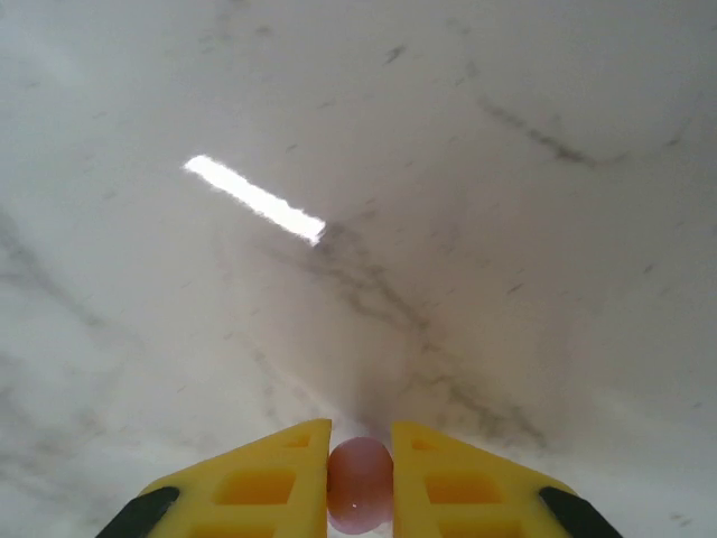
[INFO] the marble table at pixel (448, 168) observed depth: 6.7 centimetres
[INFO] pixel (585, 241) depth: 6.8 centimetres
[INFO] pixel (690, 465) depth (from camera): 8.5 centimetres
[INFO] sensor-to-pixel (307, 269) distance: 8.3 centimetres
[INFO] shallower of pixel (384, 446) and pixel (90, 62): pixel (90, 62)
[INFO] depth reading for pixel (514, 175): 6.5 centimetres
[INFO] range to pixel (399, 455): 7.4 centimetres
